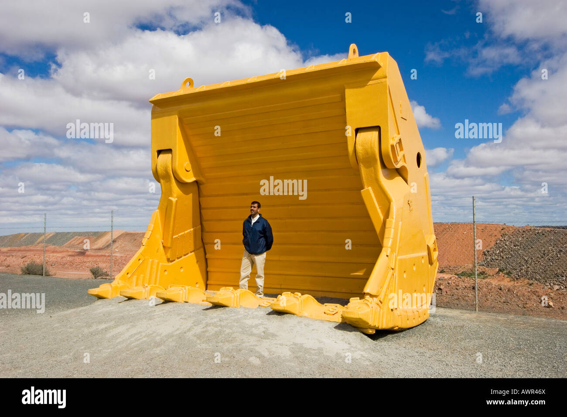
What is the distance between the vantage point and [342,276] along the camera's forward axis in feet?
22.6

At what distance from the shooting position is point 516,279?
1611 centimetres

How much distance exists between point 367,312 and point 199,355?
1724 mm

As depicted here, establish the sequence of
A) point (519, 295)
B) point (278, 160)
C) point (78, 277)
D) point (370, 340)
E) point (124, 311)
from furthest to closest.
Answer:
point (78, 277)
point (519, 295)
point (278, 160)
point (124, 311)
point (370, 340)

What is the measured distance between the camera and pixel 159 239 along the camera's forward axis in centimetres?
696

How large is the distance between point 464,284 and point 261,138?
9844 millimetres

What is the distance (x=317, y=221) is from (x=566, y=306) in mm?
7959

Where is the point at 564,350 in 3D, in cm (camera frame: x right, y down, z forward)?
(327, 165, 508)

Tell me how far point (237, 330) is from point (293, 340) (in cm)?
66

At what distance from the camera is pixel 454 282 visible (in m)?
14.1

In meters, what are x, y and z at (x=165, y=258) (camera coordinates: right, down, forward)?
(-1.91, 0.80, 7.04)

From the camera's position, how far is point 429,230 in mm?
7035

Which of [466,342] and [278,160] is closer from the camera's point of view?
[466,342]

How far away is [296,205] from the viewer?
23.6 ft

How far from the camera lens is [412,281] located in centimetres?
569

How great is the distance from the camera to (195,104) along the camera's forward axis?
22.2 feet

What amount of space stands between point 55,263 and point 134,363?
76.4 feet

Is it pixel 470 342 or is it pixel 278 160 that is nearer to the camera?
pixel 470 342

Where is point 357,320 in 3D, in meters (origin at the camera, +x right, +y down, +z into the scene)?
(0.76, 1.15, 4.46)

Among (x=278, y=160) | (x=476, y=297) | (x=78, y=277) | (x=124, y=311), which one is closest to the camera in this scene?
(x=124, y=311)

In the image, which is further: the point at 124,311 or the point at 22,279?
the point at 22,279

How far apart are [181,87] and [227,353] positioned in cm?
442
